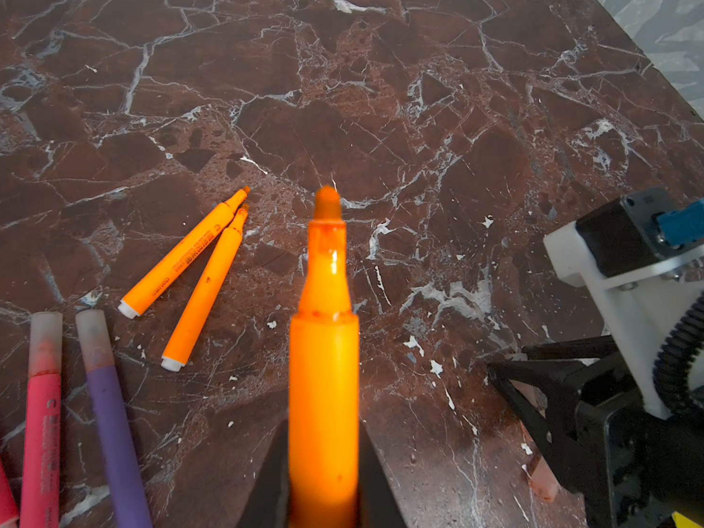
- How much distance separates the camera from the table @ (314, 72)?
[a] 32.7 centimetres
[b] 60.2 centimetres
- a
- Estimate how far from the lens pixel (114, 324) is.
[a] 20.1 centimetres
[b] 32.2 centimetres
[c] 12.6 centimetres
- a
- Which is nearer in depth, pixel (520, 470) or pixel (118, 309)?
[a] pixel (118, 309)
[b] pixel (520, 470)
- a
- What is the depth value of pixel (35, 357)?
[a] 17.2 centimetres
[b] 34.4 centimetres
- a
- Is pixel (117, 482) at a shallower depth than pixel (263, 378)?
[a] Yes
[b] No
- a
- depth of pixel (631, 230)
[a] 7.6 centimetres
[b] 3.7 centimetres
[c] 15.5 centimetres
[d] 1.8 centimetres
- c
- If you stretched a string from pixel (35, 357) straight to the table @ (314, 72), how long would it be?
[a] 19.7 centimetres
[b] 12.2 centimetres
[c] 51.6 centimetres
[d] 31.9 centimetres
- d
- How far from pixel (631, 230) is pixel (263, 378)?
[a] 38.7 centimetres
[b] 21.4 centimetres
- b
